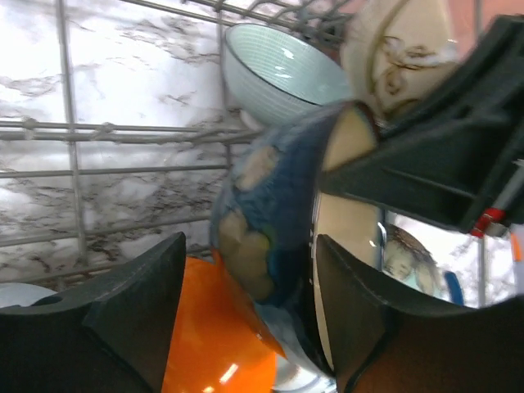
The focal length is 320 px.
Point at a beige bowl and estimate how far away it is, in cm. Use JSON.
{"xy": [399, 52], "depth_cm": 18.9}
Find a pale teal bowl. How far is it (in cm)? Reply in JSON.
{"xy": [279, 78], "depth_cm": 28.0}
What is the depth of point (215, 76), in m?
0.29
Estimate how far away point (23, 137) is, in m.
0.21
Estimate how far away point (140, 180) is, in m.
0.26
